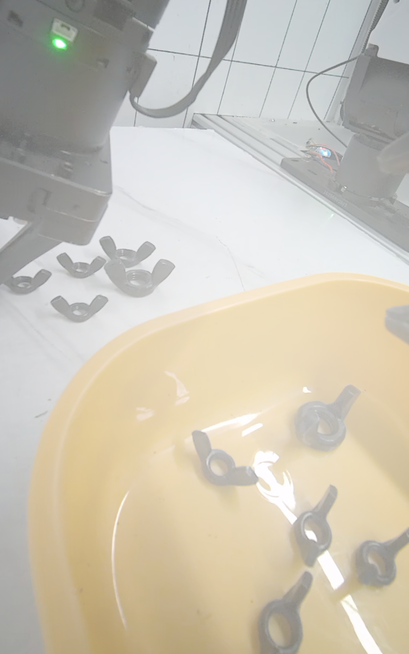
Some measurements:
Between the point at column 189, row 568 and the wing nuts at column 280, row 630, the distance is 0.028 m.
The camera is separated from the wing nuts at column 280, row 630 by 0.125 m.
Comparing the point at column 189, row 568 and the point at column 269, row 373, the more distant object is the point at column 269, row 373.
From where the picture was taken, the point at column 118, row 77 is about 0.116 m away.
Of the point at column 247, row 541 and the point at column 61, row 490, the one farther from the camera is the point at column 247, row 541.
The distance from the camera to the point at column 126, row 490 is 0.141 m.
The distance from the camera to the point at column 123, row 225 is 0.272 m.
